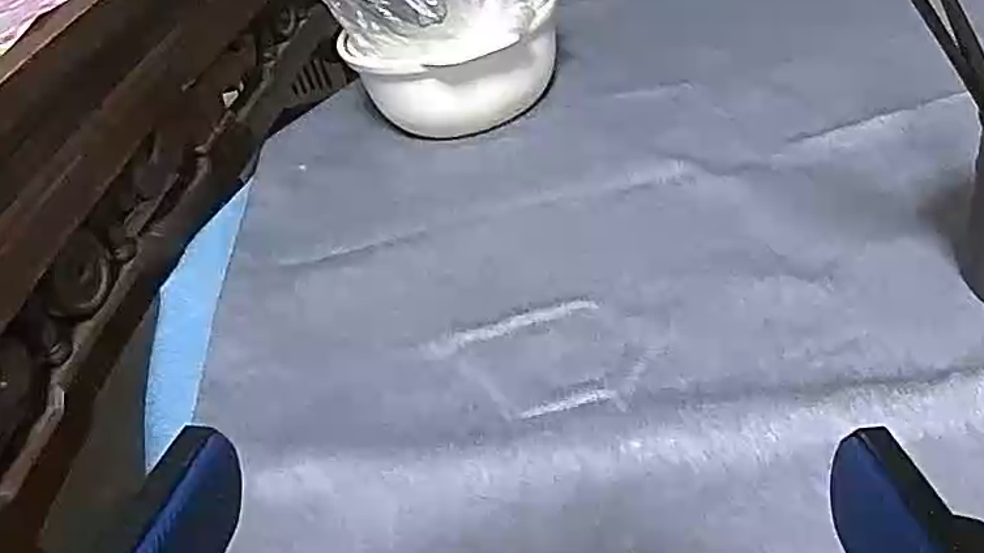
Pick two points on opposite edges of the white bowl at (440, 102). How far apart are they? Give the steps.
Actual size ≈ 14.5 cm
Edge pixels: (367, 93), (555, 52)
Size in pixels = √((555 − 367)² + (93 − 52)²) = 192 px
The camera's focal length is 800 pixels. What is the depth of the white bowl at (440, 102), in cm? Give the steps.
Distance from the camera = focal length × actual size / size in pixels = 800 × 14.5 / 192 = 60.4 cm
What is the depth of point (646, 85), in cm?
61.5
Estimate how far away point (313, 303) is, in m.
0.48
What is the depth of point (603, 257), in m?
0.47
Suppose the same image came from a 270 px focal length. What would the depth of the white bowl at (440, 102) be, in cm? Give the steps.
Distance from the camera = focal length × actual size / size in pixels = 270 × 14.5 / 192 = 20.4 cm
